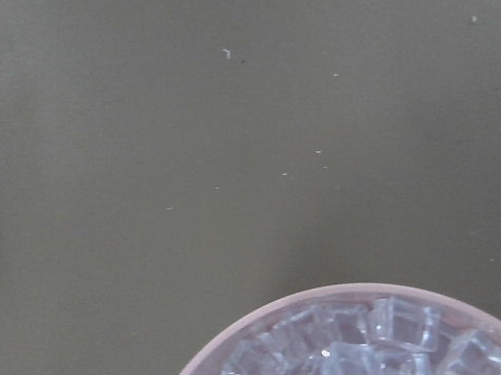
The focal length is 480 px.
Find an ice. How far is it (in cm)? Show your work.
Position in the image: (404, 324)
Endpoints: (369, 315), (437, 333)
Size in pixels = √((437 - 369)² + (333 - 315)²) = 70 px
Real size ≈ 3.1 cm
Distance from the camera = focal length · real size / size in pixels = 480 · 3.1 / 70 = 21.3 cm
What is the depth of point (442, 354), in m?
0.220
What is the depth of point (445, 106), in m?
0.295
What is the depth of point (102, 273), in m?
0.300
